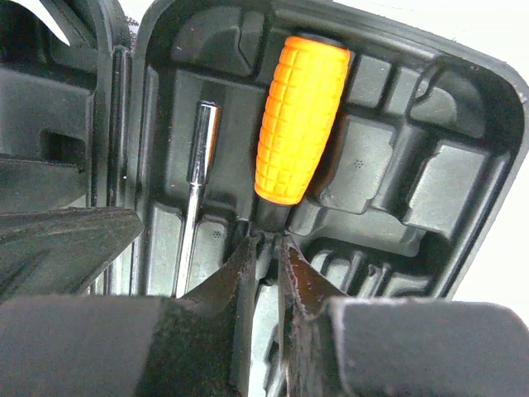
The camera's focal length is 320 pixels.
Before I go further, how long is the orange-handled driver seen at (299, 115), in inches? About 2.8 in
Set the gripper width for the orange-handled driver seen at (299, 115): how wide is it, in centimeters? About 2.3 cm
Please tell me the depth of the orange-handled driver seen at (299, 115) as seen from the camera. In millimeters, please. About 100 mm
